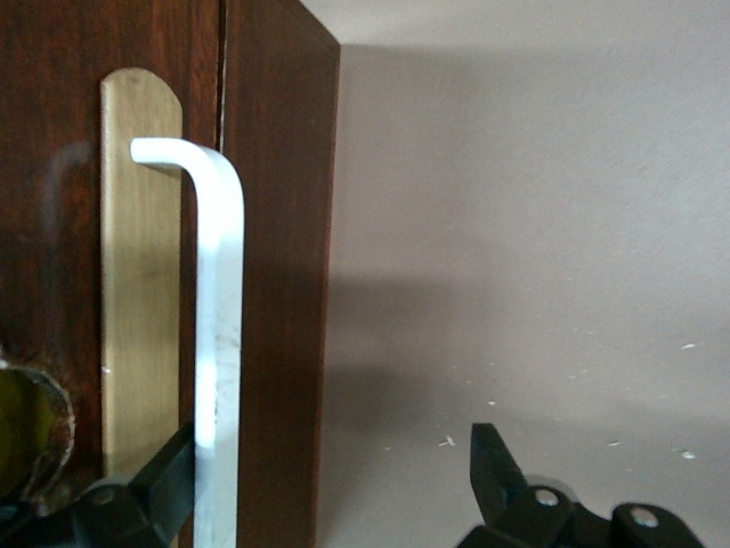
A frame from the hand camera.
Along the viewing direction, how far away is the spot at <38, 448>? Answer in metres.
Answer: 0.122 metres, roughly.
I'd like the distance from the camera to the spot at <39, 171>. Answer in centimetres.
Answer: Somewhere near 11.3 centimetres.
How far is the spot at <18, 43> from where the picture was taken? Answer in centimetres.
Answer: Estimated at 10.7 centimetres.
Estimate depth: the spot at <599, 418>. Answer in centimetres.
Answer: Estimated at 23.4 centimetres.
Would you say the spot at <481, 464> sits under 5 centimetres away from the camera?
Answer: No.
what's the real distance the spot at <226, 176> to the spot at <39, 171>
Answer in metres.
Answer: 0.046 metres or so.
